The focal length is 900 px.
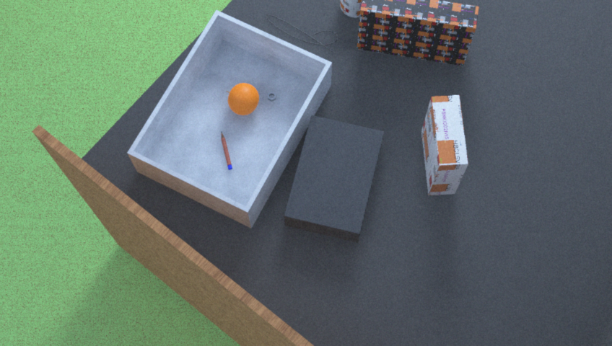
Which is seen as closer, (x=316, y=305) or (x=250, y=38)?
(x=316, y=305)

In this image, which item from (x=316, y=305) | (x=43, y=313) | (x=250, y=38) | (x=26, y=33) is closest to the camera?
(x=316, y=305)

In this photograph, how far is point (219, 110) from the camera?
213.7cm

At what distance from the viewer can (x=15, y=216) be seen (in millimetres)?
2717

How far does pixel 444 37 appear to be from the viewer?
6.776 ft

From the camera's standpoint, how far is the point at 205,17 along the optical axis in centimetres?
294.5

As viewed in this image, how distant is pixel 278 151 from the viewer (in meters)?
1.974

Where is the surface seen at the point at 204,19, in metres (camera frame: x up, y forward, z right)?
(0.499, 2.942, -0.330)

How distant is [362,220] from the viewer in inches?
77.48

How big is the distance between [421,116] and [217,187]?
507mm

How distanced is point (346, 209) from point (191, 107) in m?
0.461

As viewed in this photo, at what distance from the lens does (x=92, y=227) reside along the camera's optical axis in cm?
270.3

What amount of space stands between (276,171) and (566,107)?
2.332 feet

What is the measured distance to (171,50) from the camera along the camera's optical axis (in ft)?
9.528

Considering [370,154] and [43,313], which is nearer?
[370,154]

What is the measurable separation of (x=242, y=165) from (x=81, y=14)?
3.796 ft

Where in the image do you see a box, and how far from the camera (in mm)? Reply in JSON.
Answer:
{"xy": [418, 29], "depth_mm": 2051}

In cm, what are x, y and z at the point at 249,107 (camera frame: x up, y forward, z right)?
(15.2, 207.9, -13.0)
